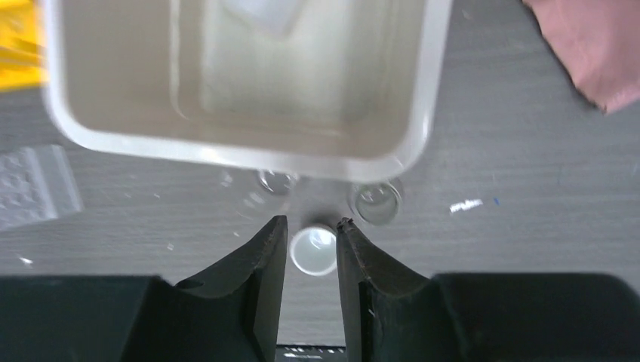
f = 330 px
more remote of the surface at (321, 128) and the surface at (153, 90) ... surface at (321, 128)
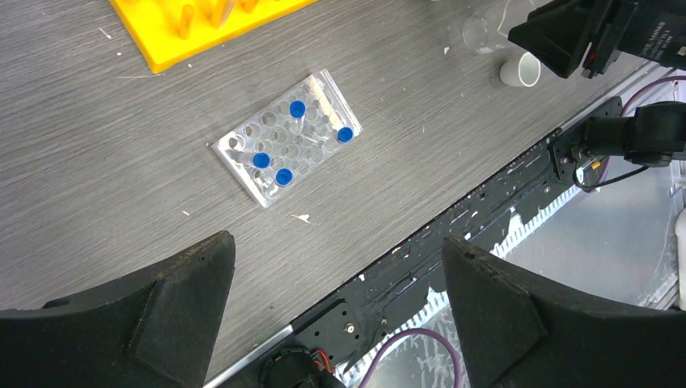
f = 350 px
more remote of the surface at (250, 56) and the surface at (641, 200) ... surface at (641, 200)
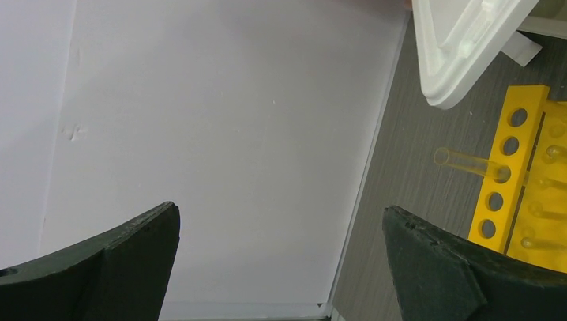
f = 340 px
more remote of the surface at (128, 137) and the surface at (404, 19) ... surface at (404, 19)
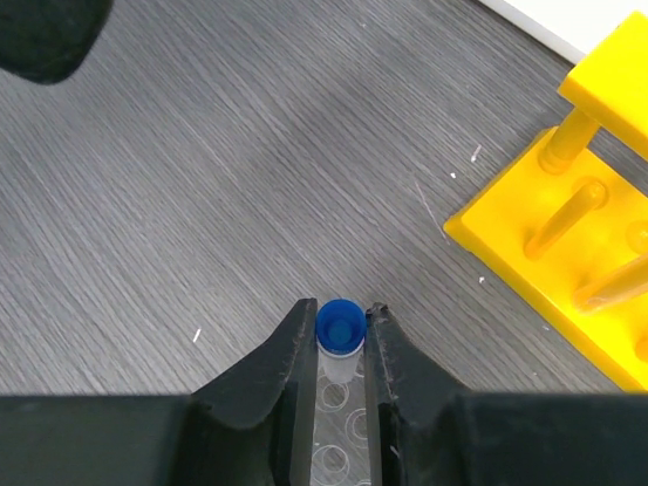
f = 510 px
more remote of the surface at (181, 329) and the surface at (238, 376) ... surface at (181, 329)
